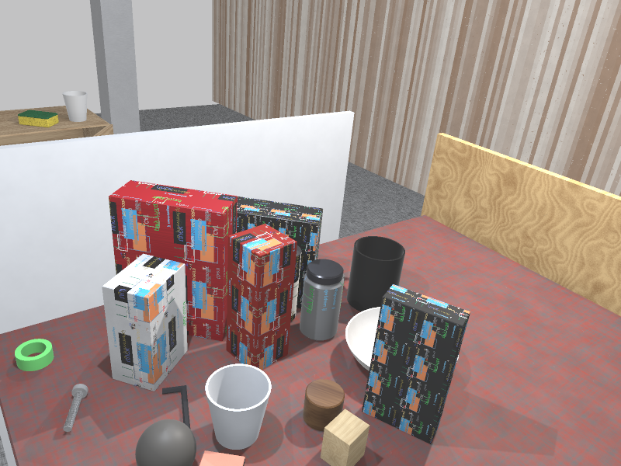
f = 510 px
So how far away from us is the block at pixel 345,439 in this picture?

59.4 cm

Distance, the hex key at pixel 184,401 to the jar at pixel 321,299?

24.4 cm

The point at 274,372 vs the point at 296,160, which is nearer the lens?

the point at 274,372

